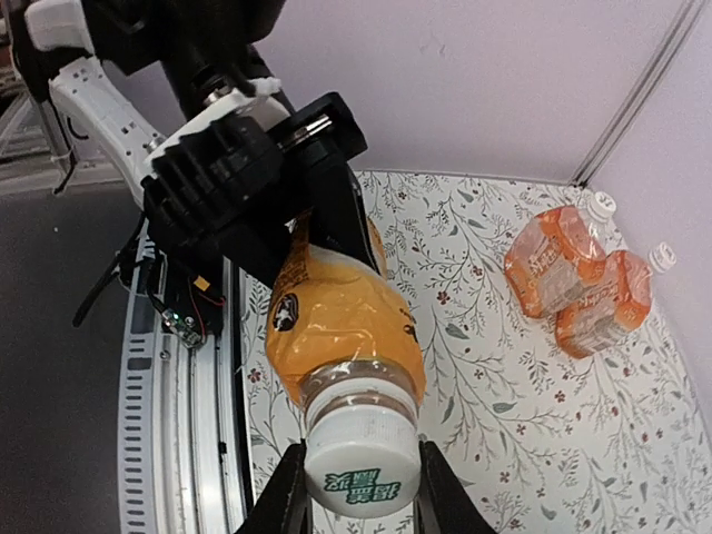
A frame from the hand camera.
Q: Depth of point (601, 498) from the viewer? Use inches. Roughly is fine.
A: I'd estimate 14 in.
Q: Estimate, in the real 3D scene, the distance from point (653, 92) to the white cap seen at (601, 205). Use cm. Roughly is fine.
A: Around 46 cm.
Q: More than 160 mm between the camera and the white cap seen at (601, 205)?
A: Yes.
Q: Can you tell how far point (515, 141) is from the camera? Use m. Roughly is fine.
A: Roughly 0.65 m.
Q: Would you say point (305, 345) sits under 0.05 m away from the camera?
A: No.
